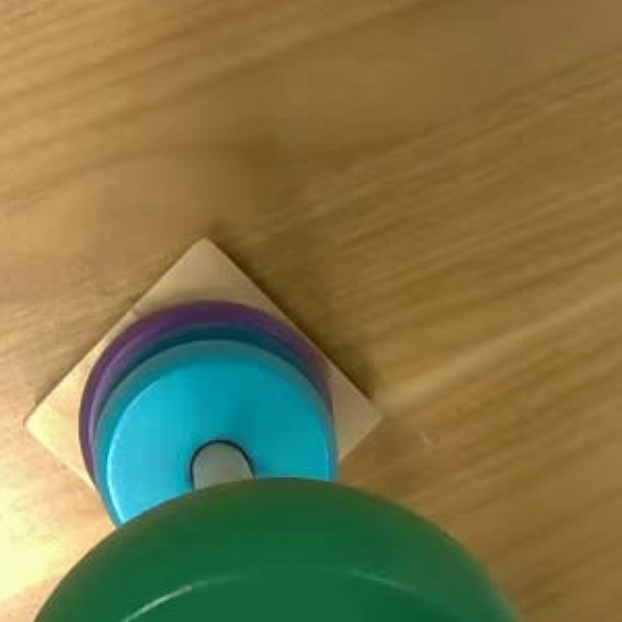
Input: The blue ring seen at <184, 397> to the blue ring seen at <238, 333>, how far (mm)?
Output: 32 mm.
